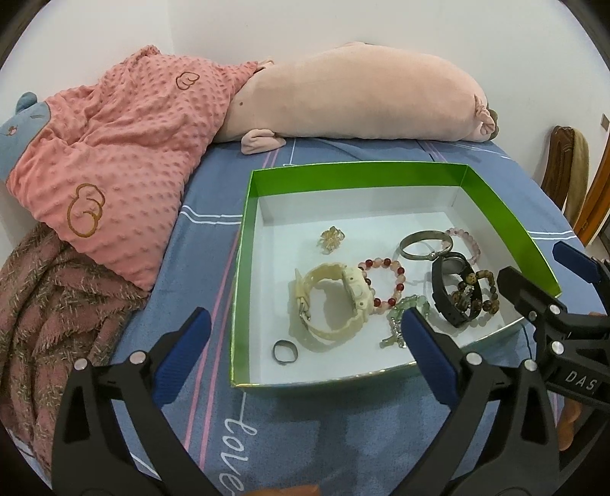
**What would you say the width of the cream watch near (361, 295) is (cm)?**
5.9cm.

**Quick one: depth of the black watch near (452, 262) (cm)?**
19.9cm.

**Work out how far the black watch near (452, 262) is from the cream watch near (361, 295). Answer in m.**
0.111m.

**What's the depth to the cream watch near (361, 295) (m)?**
0.168m.

